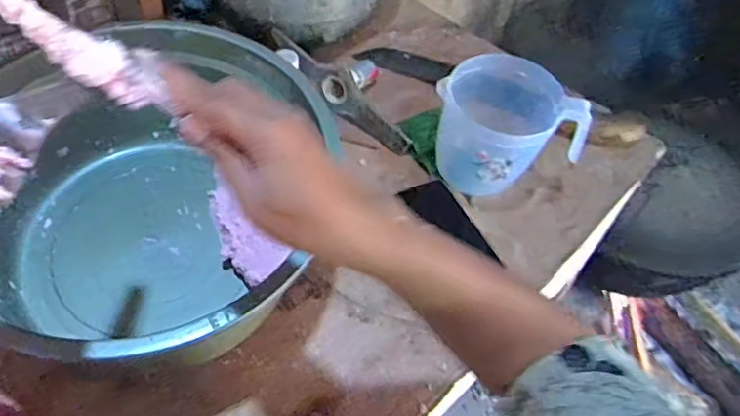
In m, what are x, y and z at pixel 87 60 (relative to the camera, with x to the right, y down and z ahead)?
(-0.142, -0.074, 0.273)

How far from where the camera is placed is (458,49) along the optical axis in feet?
3.209

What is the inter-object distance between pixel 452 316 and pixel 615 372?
10.3 cm

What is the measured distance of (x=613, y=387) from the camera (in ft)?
1.232

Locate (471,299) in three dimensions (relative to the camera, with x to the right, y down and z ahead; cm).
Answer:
(6.2, 5.9, 38.8)

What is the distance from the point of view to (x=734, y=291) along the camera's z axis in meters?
1.736

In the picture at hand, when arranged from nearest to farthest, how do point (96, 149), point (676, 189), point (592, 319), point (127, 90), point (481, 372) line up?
point (127, 90), point (481, 372), point (96, 149), point (676, 189), point (592, 319)

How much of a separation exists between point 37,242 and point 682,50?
67.46 inches

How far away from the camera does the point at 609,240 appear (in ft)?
4.842

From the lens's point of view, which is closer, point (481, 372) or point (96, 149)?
point (481, 372)

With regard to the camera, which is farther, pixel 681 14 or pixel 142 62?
pixel 681 14

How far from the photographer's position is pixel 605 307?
1.656m

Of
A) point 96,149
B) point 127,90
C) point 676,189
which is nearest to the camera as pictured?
point 127,90

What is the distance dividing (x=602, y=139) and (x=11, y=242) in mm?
766

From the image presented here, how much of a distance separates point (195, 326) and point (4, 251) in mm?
337

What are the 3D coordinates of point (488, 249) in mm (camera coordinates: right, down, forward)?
(138, 50, 732)

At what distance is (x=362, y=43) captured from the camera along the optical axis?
0.914 meters

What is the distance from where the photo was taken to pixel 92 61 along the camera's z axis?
275 millimetres

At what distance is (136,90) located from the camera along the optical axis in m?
0.294

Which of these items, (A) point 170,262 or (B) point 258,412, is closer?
(B) point 258,412

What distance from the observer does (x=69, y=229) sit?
2.220 feet

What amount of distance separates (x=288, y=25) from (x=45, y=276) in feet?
1.584

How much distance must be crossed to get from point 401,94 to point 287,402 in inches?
18.50
